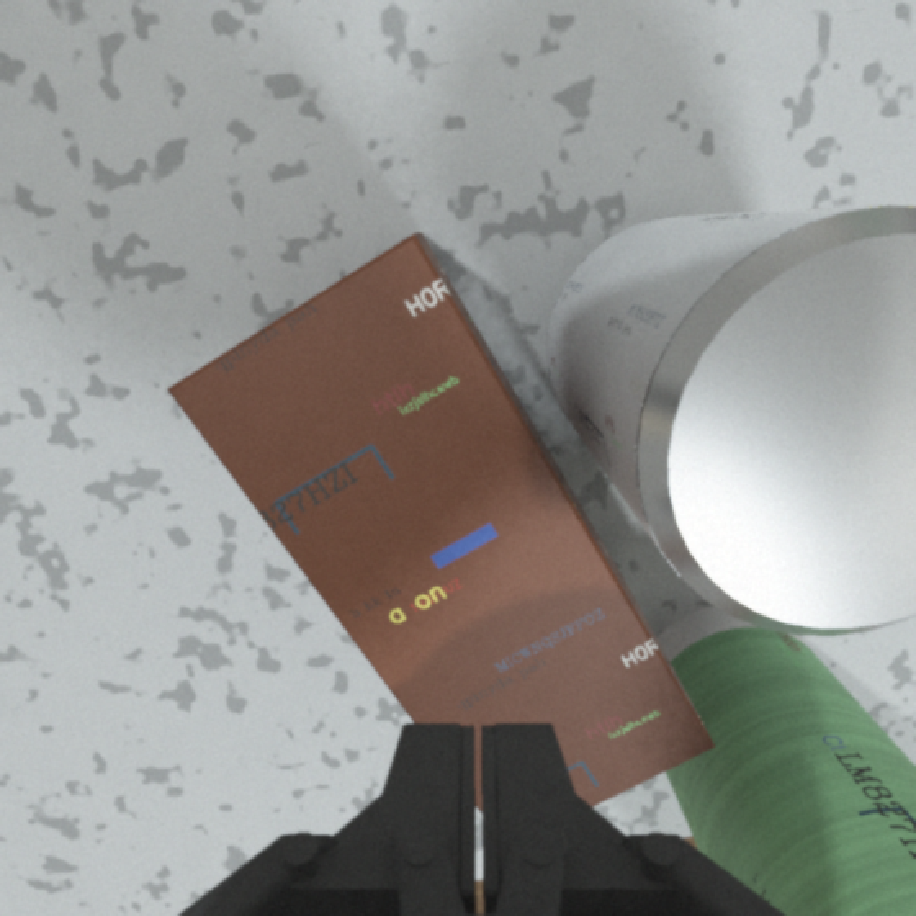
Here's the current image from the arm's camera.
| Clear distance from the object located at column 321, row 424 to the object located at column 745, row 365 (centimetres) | 0.9 |
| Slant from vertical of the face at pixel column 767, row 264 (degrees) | 45 |
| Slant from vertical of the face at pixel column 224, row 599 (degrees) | 90 |
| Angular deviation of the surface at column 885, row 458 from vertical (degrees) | 90 |
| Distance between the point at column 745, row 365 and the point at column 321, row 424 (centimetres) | 7.7 |
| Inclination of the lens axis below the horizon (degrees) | 72 |
